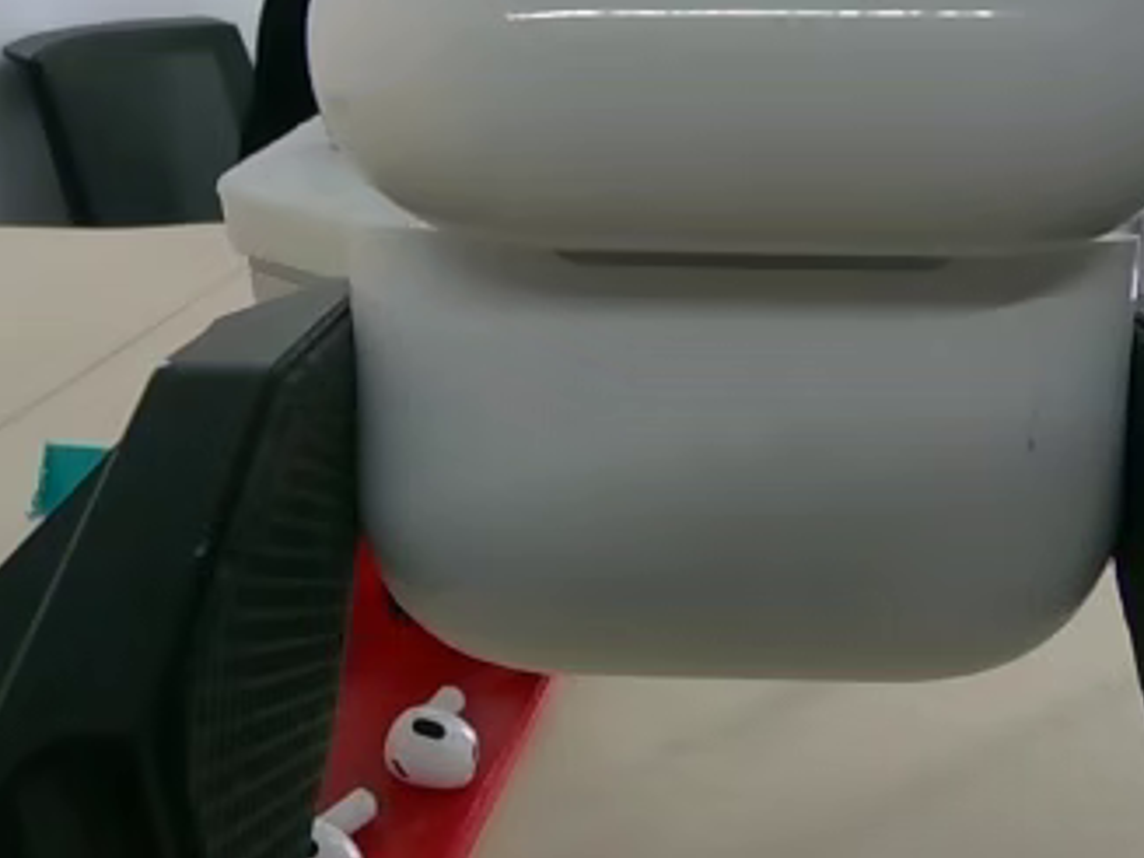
Q: Test: the earbud at (x=428, y=747) width greater than 0.8 centimetres? Answer yes or no.
A: yes
Q: how far away is the earbud at (x=428, y=747) from the camera in this shot
In cm, please. Number only.
A: 28.2
